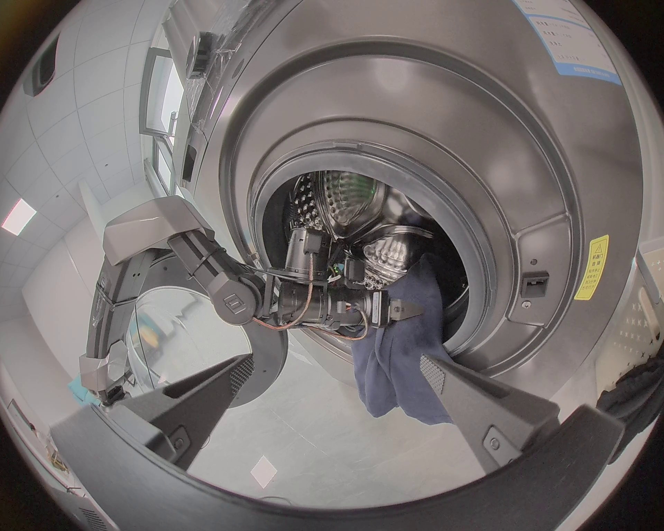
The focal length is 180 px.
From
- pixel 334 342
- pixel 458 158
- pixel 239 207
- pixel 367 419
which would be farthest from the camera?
pixel 367 419

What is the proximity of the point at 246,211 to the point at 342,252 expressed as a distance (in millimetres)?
365

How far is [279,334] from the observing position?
1.168 feet

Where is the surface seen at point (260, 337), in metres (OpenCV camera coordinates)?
(-0.151, 0.153, 0.345)

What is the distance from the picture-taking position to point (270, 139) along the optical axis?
14.6 cm

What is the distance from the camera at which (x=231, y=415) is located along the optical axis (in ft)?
1.969

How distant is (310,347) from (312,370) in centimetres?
30.5

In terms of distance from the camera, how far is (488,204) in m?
0.089

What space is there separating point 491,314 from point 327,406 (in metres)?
0.611

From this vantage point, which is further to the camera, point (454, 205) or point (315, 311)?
point (315, 311)

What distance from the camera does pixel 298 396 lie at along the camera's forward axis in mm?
594

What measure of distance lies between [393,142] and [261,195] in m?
0.157

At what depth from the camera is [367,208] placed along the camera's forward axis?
458 millimetres

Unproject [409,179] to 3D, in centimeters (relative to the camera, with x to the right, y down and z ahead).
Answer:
(5.0, -5.5, 10.5)

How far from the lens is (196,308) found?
277mm

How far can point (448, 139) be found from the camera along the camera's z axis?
0.264ft

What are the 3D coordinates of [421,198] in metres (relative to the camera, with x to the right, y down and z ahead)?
(0.059, -0.044, 0.109)

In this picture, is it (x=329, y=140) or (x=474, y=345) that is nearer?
(x=329, y=140)

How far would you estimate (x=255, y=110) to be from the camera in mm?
126

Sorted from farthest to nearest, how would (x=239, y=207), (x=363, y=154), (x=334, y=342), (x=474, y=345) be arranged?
(x=334, y=342)
(x=239, y=207)
(x=474, y=345)
(x=363, y=154)

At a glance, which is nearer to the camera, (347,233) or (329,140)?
(329,140)

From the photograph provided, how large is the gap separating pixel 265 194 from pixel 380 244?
385 mm

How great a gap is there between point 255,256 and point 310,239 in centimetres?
17.4
